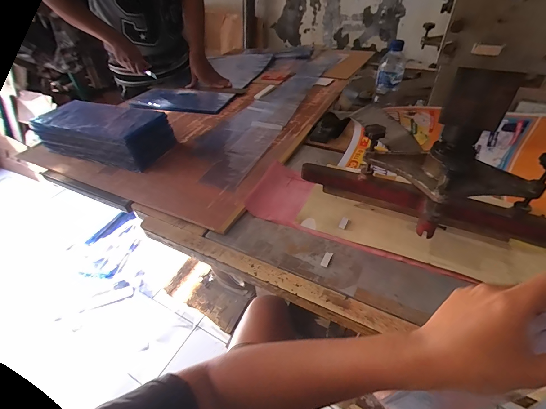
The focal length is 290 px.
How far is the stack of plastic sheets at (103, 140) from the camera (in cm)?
84.1
